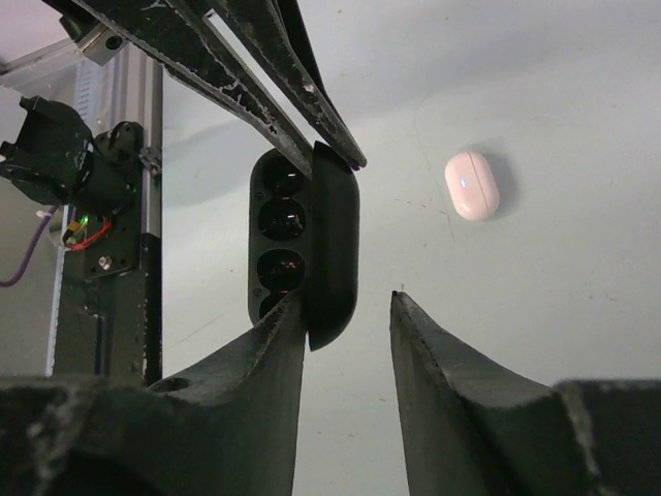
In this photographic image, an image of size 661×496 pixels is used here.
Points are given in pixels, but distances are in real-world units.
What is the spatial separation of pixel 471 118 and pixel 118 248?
407 millimetres

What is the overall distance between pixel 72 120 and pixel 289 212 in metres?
0.39

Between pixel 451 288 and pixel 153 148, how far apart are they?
396 mm

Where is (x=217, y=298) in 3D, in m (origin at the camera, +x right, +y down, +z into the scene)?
(-0.115, 0.051, 0.460)

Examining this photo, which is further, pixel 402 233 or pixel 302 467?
pixel 402 233

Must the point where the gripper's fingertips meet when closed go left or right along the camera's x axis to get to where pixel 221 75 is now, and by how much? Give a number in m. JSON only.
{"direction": "left", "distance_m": 0.036}

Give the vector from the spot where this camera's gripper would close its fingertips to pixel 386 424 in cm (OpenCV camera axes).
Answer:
(4.1, 12.9, 21.8)

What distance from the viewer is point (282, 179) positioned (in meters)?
0.16

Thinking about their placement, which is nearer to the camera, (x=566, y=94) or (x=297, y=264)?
(x=297, y=264)

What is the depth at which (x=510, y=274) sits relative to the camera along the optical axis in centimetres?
37.4

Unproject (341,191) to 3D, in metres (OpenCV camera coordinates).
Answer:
(0.004, -0.018, 0.140)

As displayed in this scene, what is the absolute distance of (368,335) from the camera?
1.302 feet

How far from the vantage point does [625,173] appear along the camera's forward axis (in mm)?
370

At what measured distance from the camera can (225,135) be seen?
527 mm

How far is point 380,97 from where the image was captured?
0.48 m

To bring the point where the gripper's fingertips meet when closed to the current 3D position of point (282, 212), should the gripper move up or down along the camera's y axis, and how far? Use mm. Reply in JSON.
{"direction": "up", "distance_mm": 30}

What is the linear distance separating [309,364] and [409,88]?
30.1cm

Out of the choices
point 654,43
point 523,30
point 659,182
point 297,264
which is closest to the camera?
point 297,264

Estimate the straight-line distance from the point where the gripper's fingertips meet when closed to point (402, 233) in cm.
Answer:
27.8

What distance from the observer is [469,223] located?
0.40m

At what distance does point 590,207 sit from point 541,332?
0.12 metres

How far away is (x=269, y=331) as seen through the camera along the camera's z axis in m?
0.10

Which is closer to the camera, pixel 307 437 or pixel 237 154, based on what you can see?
pixel 307 437

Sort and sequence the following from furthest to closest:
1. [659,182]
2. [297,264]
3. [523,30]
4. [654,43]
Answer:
1. [523,30]
2. [654,43]
3. [659,182]
4. [297,264]

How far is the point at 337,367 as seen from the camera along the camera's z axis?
1.301 feet

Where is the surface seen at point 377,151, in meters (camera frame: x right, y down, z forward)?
(0.049, -0.099, 0.456)

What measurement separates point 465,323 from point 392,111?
233 mm
